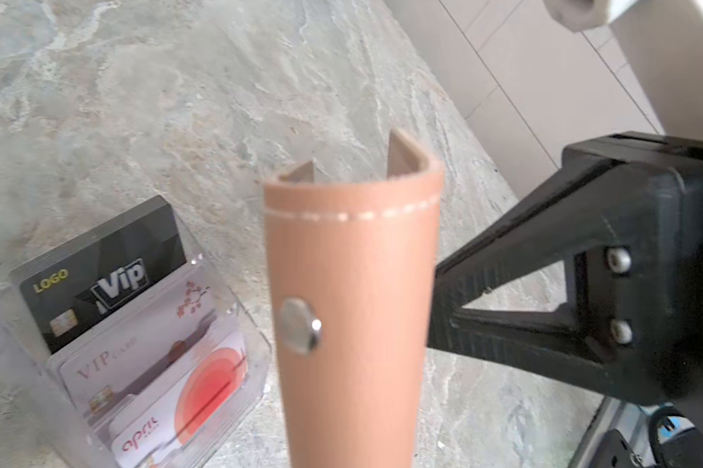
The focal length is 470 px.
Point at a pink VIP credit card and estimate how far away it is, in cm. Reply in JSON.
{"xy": [140, 339], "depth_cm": 23.9}
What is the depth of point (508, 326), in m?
0.146
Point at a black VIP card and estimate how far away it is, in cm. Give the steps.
Location: (107, 265)
Endpoints: (84, 233), (124, 303)
Span in pixels = sqrt((124 - 84)^2 + (303 - 233)^2) = 81 px
Real span: about 3.8 cm
Depth = focal length * real span / span in pixels = 470 * 3.8 / 81 = 22.0 cm
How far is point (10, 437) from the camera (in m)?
0.226
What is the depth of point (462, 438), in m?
0.391
